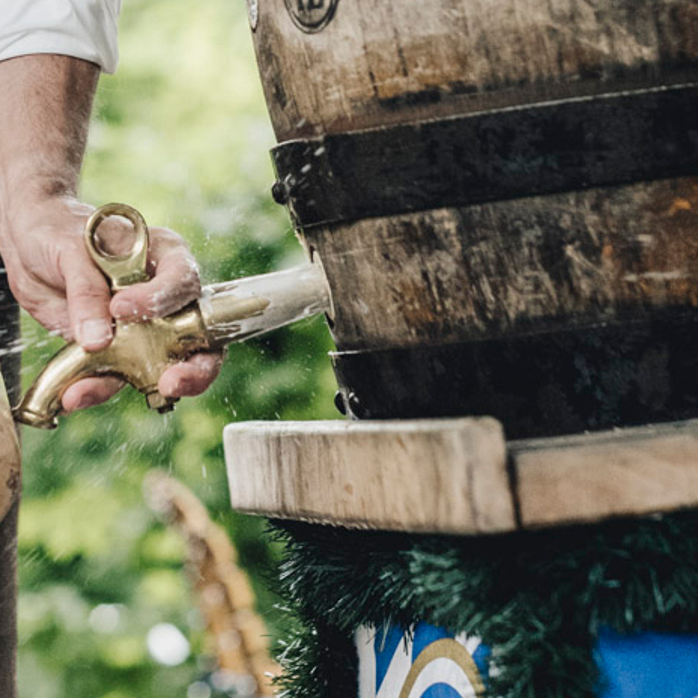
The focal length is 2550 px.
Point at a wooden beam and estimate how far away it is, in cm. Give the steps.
Location: (373, 474)
Opposite edges: (229, 465), (509, 480)
Size in the image = √((509 - 229)² + (480 - 465)²) = 280 px
True size ≈ 17.8 cm
Distance = focal length · true size / size in the image = 2550 · 17.8 / 280 = 162.1 cm
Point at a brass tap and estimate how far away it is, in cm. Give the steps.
Location: (173, 330)
Opposite edges: (14, 408), (321, 270)
Size in the image = √((321 - 14)² + (408 - 270)²) = 337 px
True size ≈ 23.5 cm
Distance = focal length · true size / size in the image = 2550 · 23.5 / 337 = 177.8 cm
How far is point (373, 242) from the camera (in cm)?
172.7
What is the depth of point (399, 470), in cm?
159.7
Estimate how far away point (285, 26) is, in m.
1.78
